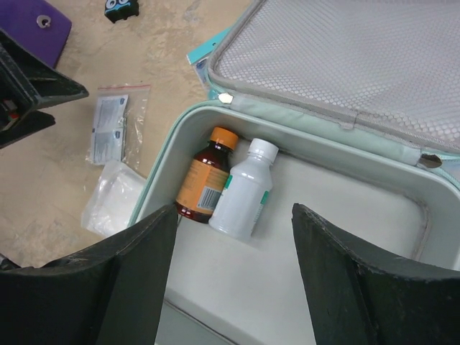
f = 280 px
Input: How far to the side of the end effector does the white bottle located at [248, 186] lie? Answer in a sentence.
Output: Compared with the fingertips, the white bottle located at [248, 186] sits off to the side by 0.013 m right.
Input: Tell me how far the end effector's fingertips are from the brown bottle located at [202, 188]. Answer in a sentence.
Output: Measured from the fingertips, the brown bottle located at [202, 188] is 0.138 m away.
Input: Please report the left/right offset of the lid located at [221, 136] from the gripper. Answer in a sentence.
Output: The side offset from the fingertips to the lid located at [221, 136] works out to 0.014 m left.
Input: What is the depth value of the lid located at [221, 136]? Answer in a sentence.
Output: The distance from the camera to the lid located at [221, 136] is 0.294 m.
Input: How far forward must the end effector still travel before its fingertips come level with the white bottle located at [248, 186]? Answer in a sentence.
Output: To be level with the white bottle located at [248, 186], the gripper must still advance 0.084 m.
